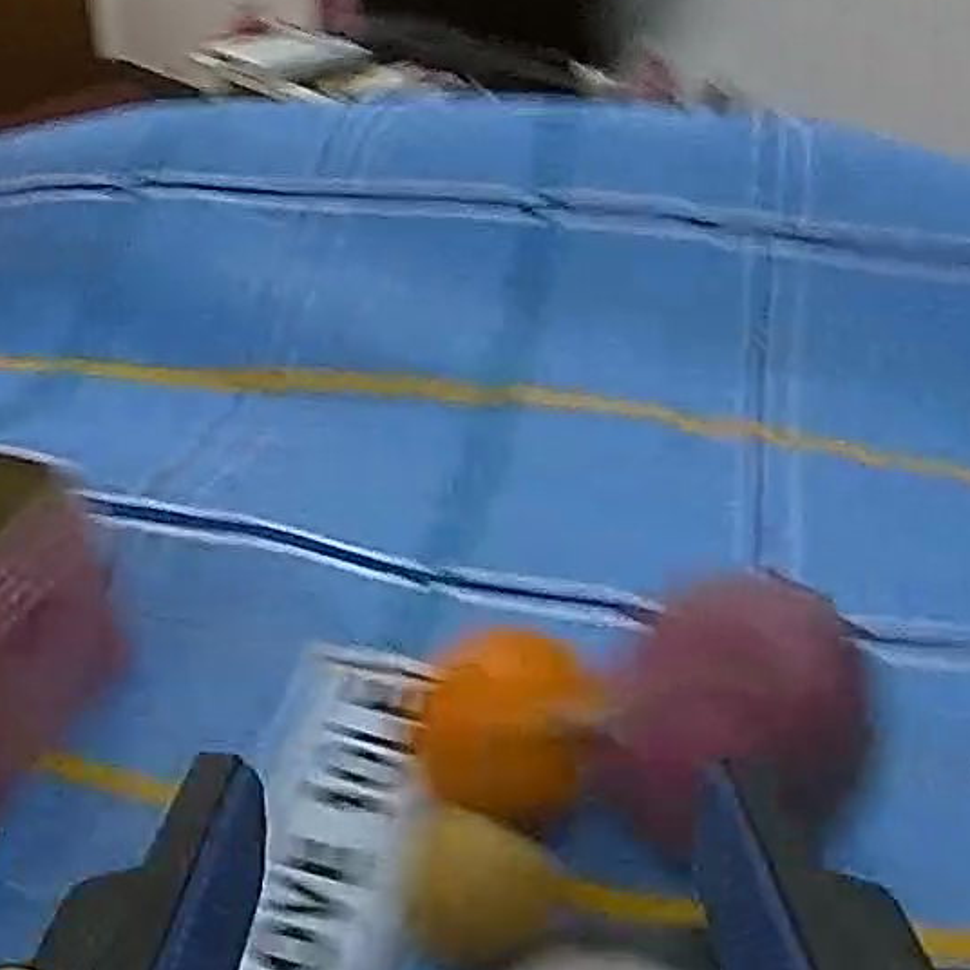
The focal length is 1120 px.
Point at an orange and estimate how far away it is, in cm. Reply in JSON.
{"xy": [514, 706], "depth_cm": 18.8}
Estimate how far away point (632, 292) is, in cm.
34.4
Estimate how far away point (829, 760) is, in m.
0.17
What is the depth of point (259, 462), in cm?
31.0
